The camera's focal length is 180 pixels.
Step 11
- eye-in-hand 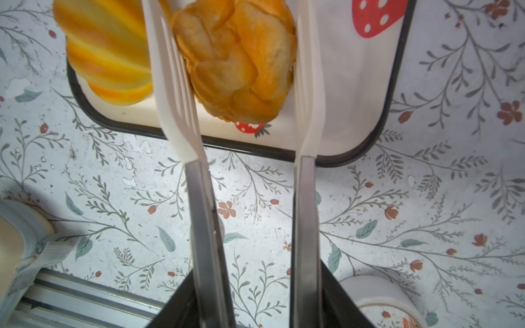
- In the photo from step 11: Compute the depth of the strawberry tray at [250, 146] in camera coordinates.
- 15.5 cm.
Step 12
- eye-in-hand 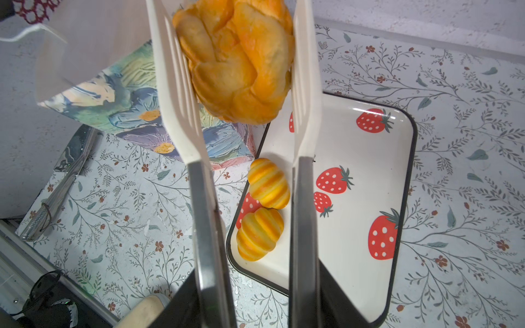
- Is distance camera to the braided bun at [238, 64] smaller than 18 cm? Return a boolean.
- True
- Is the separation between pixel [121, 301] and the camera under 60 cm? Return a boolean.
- True
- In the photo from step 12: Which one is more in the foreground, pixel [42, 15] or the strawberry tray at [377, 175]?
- Pixel [42, 15].
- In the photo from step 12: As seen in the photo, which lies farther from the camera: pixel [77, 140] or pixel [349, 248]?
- Pixel [77, 140].
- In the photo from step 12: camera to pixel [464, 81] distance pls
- 35.5 cm.
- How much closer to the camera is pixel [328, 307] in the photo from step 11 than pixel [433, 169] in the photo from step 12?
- 25.4 cm.
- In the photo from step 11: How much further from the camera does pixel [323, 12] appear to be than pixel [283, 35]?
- 5.2 cm.
